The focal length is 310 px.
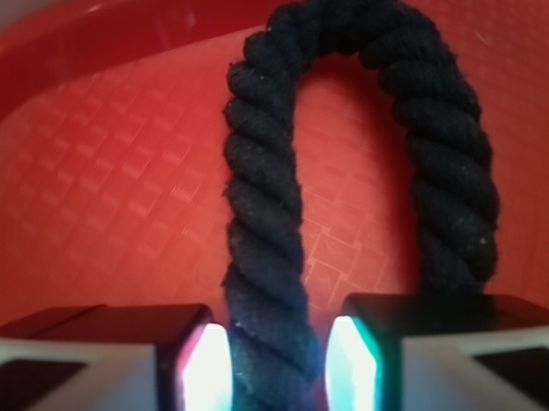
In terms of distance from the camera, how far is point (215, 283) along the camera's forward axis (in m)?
0.072

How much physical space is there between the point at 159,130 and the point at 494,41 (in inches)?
4.46

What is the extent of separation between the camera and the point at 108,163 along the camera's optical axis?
8.3 centimetres

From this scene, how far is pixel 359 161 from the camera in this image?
0.271 ft

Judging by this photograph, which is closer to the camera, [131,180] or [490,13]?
[131,180]

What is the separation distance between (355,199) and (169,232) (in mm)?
48

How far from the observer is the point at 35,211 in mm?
78

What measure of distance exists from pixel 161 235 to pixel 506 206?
91 millimetres

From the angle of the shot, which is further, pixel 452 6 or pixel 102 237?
pixel 452 6

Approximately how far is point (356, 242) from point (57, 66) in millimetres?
104

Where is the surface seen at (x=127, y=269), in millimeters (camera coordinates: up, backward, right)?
(-16, -73, -36)

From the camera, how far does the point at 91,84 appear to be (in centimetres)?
9.3

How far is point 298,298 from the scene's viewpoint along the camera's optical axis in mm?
64

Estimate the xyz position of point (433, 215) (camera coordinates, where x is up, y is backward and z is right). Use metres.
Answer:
(-0.002, -0.071, 0.037)

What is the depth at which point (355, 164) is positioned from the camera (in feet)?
0.269

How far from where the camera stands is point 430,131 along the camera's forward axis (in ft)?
0.247

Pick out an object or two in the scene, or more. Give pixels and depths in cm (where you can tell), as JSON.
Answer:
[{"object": "red tray", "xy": [101, 192], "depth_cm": 8.0}, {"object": "blue rope", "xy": [262, 219]}]
